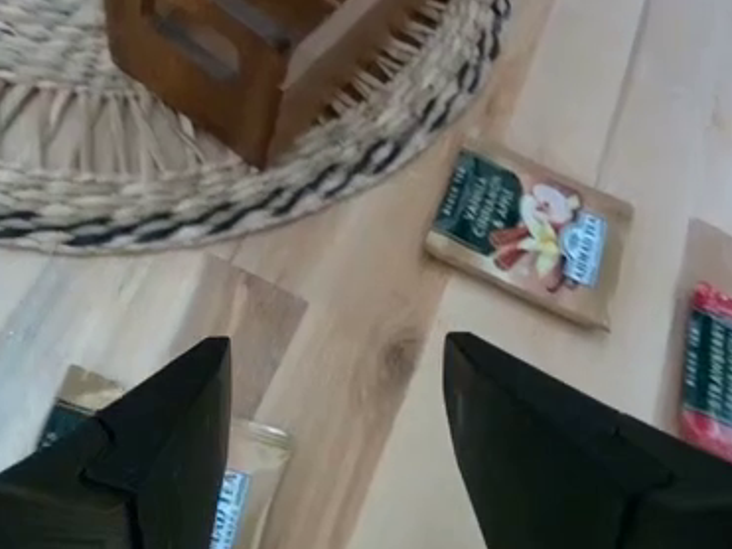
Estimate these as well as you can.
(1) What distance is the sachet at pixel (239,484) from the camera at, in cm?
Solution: 19.6 cm
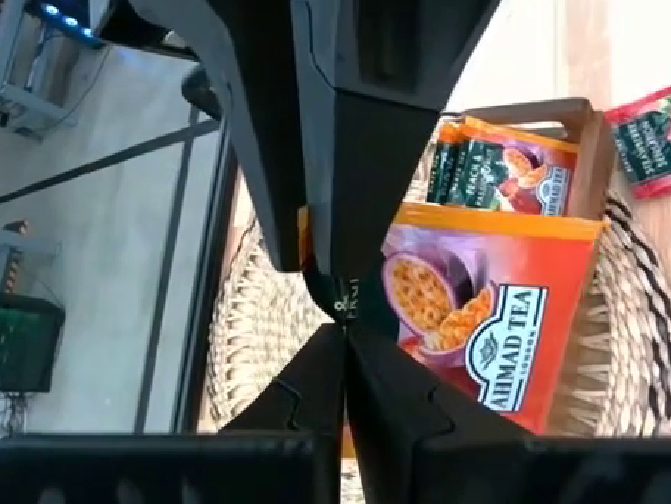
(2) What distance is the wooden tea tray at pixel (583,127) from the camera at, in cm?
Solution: 26.6 cm
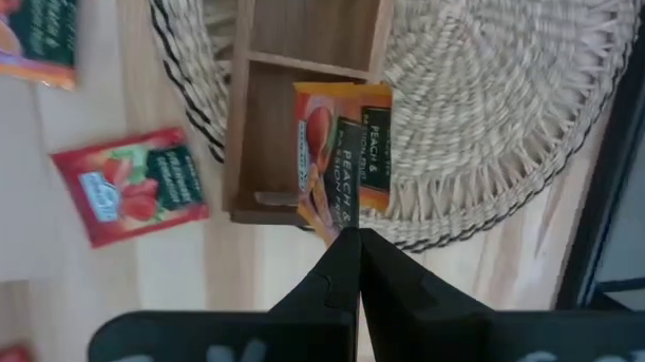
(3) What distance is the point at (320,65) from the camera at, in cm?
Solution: 17.7 cm
